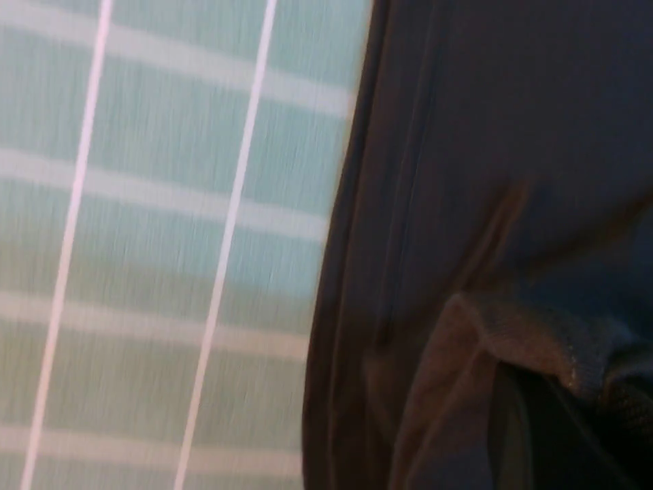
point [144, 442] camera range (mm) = 205
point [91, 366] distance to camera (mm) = 197
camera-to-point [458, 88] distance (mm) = 219
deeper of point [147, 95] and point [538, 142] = point [538, 142]
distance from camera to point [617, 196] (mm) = 236
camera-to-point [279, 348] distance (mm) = 212
